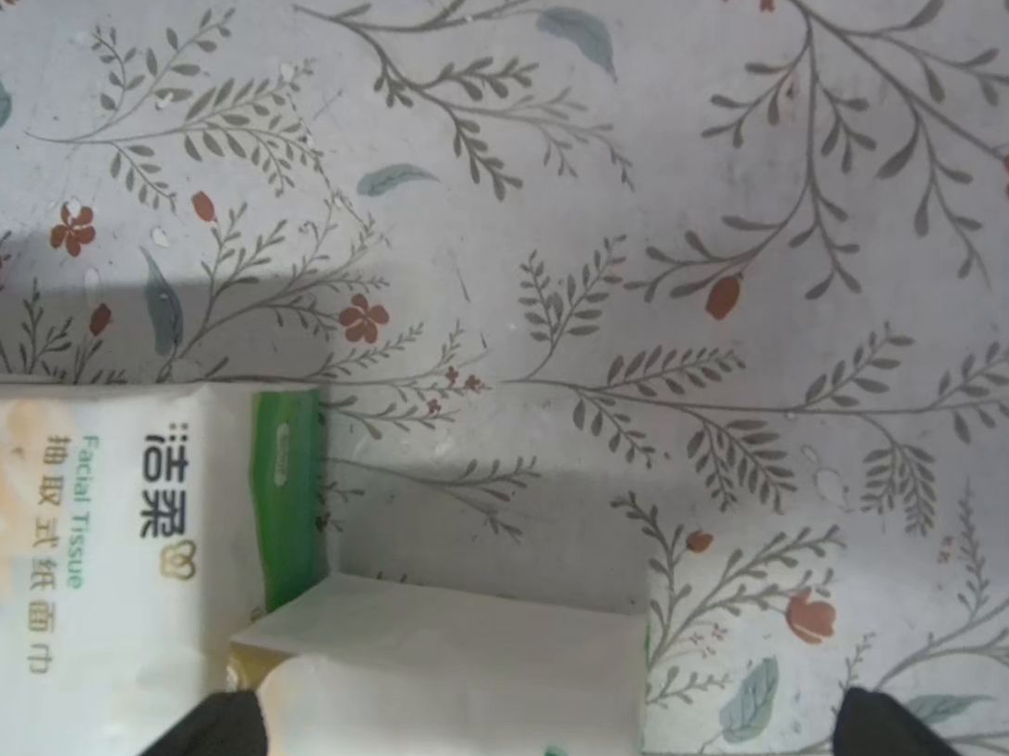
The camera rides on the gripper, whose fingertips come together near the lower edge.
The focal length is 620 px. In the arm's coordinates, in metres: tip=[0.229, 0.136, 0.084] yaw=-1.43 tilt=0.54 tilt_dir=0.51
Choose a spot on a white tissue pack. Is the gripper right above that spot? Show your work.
White tissue pack: pixel (454, 711)
Going straight down, the gripper lands at: (588, 640)
Gap right in the image ≈ -0.024 m
Gap up in the image ≈ -0.010 m
Image right, in the arm's axes = (cos(yaw), sin(yaw)) = (cos(-1.43), sin(-1.43)) = (0.140, -0.990)
Image up, in the arm's axes = (-sin(yaw), cos(yaw)) = (0.990, 0.140)
Move = gap right × image right + gap up × image up = -0.024 × (0.140, -0.990) + (-0.010) × (0.990, 0.140) = (-0.013, 0.022) m
New position = tip + move = (0.229, 0.136) + (-0.013, 0.022) = (0.216, 0.158) m
Length of the move = √((-0.013)² + 0.022²) = 0.026 m
Lined up (within 0.02 m)? 0.026 ≥ 0.02, so no
